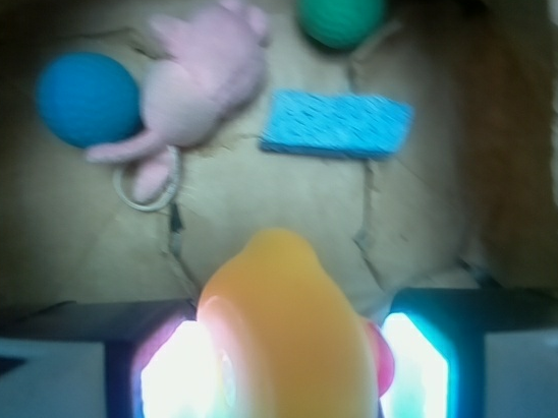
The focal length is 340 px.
Query: In this picture, how far from the camera is pixel <102, 1>?
Result: Close to 15.3 centimetres.
Query: In this picture, how far from the camera is pixel <467, 174>?
Result: Close to 17.8 centimetres.
Query: In this picture, how far from the camera is pixel <462, 213>?
Result: Close to 18.2 centimetres.
Query: In this picture, how far from the camera is pixel <275, 67>?
Result: Close to 16.9 centimetres.
Query: In this picture, how far from the camera is pixel <156, 202>?
Result: Close to 16.3 centimetres.
Query: In this picture, how far from the camera is pixel <440, 3>?
Result: Close to 16.2 centimetres.
Query: Please tell me the depth of pixel <227, 193> as seen from the camera.
Result: Looks like 17.3 centimetres.
